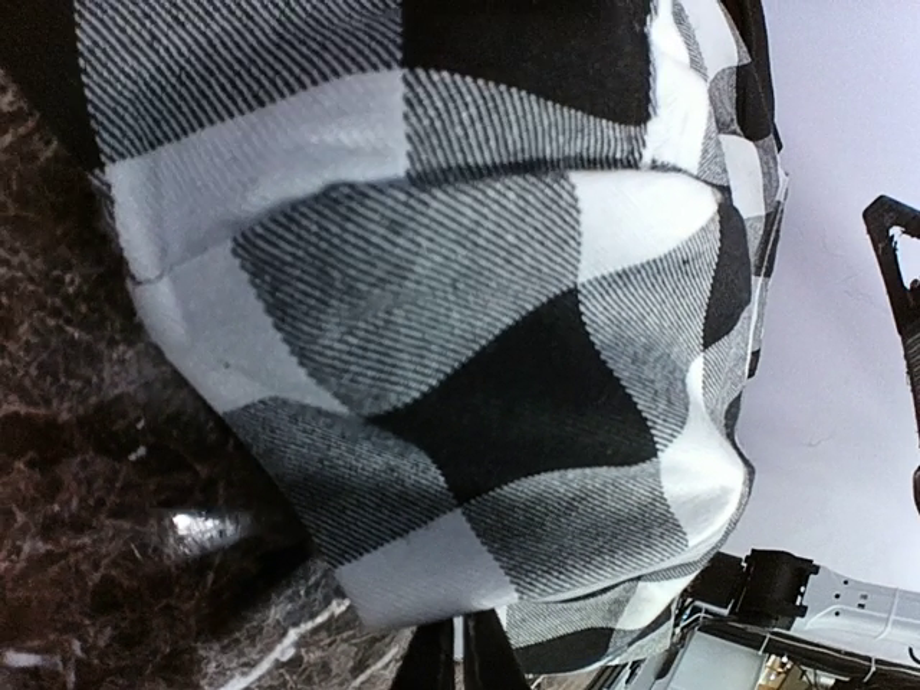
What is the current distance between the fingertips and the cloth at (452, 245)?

0.076 m

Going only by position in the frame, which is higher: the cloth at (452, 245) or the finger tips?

the cloth at (452, 245)

